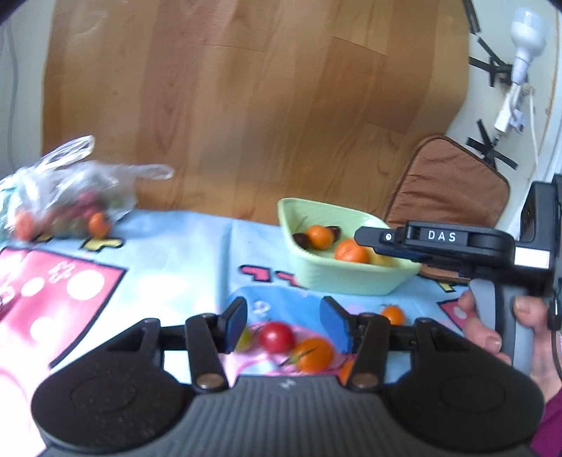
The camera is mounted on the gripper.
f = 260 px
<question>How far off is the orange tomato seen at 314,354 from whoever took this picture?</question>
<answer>Close to 18.8 centimetres.</answer>
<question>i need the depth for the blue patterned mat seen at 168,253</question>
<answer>I'd say 28.2 centimetres.</answer>
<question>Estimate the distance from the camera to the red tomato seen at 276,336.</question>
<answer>About 19.8 centimetres.</answer>
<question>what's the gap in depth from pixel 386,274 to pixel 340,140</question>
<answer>Pixel 340,140 sits 12.3 centimetres further back.</answer>
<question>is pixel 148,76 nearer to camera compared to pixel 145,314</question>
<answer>nope</answer>
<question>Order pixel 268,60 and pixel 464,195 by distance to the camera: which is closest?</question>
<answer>Going with pixel 268,60.</answer>
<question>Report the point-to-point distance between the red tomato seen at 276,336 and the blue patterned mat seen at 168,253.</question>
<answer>roughly 16.6 centimetres</answer>
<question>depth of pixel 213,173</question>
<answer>Pixel 213,173 sits about 40.7 centimetres away.</answer>
